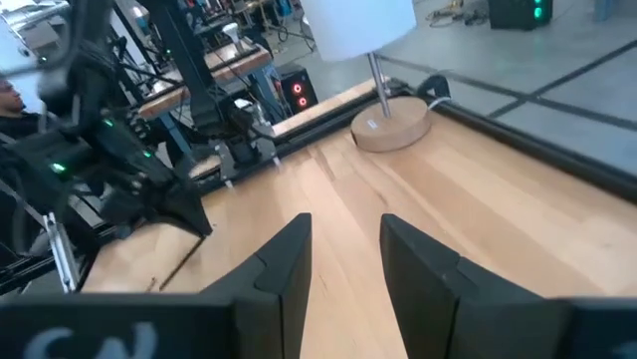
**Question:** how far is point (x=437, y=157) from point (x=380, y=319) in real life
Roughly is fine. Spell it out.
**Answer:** two hundred seventy-eight millimetres

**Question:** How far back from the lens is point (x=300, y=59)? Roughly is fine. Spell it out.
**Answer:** four thousand three hundred forty-eight millimetres

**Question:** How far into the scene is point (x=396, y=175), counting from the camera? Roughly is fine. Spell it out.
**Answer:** five hundred five millimetres

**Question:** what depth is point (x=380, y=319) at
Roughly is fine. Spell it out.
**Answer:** three hundred twenty-four millimetres

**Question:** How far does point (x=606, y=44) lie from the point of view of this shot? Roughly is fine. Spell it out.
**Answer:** two thousand one hundred eighty millimetres

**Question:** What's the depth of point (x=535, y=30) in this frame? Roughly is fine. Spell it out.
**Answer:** two thousand seven hundred seventy-five millimetres

